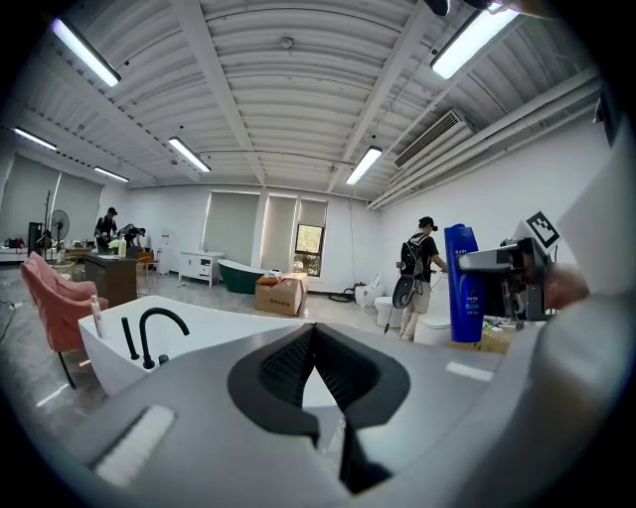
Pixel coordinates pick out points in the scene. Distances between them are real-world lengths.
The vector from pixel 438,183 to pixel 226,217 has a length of 16.6 feet.
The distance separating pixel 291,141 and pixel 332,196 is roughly 7.1 feet.
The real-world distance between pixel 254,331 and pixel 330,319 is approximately 5.6 feet.
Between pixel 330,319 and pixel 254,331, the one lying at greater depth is pixel 330,319.
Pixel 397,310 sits 7.5 feet from the camera.
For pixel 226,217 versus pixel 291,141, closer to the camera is pixel 291,141.
